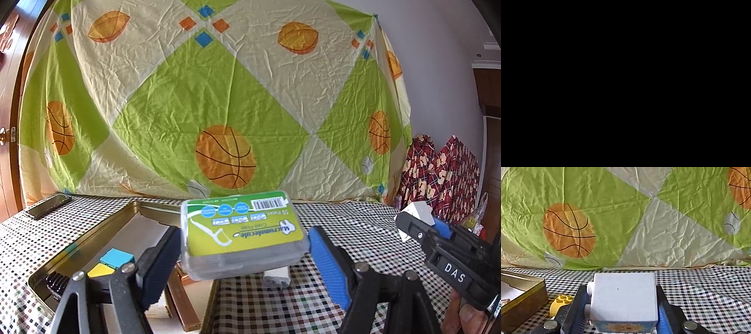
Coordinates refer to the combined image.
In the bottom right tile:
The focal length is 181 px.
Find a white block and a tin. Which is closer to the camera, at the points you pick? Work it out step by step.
White block: at (624, 301), depth ≈ 9.5 cm
Tin: at (522, 303), depth ≈ 28.0 cm
Depths: 9.5 < 28.0
Closer to the camera: white block
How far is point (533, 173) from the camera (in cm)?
46.6
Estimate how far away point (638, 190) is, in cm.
46.9
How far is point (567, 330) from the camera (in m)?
0.07
